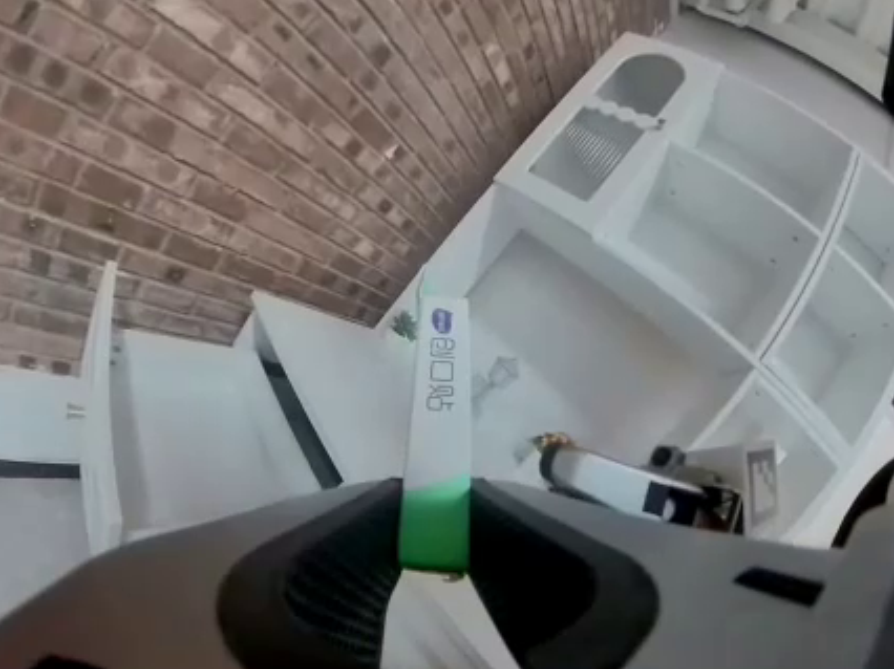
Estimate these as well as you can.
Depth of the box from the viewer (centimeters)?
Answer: 10.9
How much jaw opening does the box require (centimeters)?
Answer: 2.0
